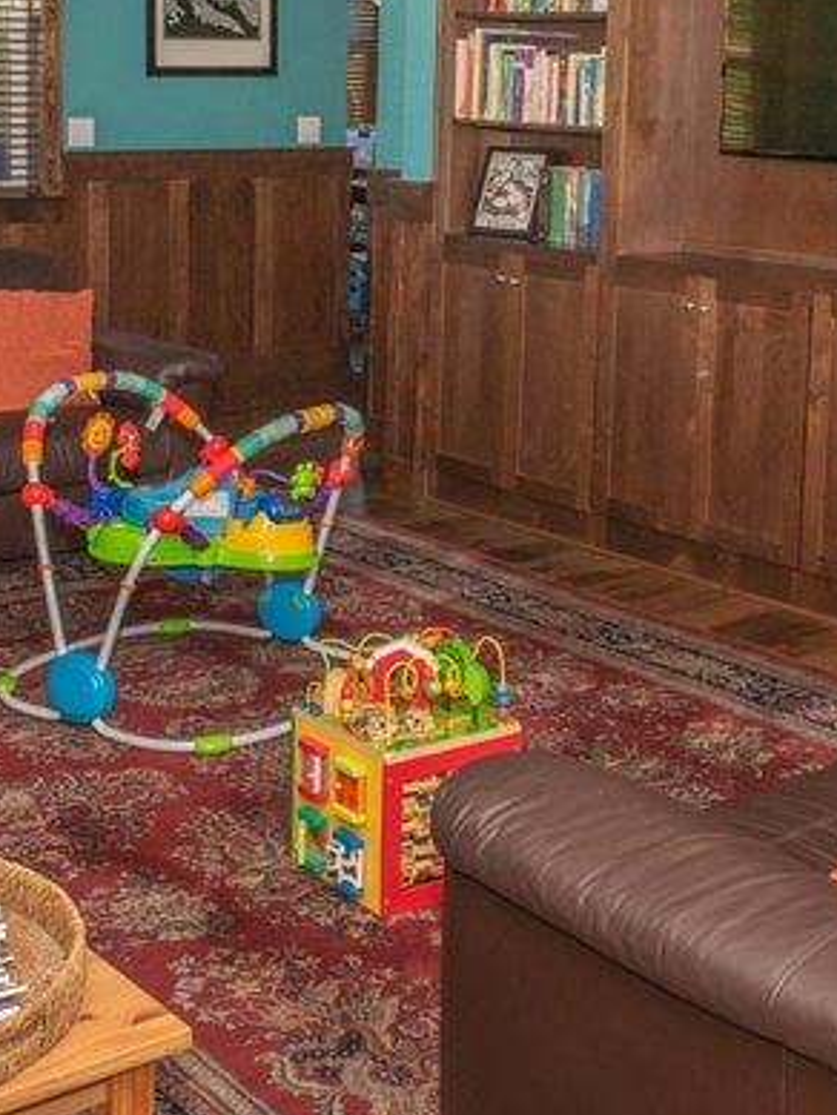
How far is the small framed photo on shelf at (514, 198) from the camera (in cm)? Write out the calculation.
Edges: (518, 147), (503, 238)
Actual size ≈ 30.0 cm
Apparent size = √((518 − 503)² + (238 − 147)²) = 92 px
Focal length ≈ 2010 px
Depth = focal length × actual size / apparent size = 2010 × 30.0 / 92 = 655.4 cm
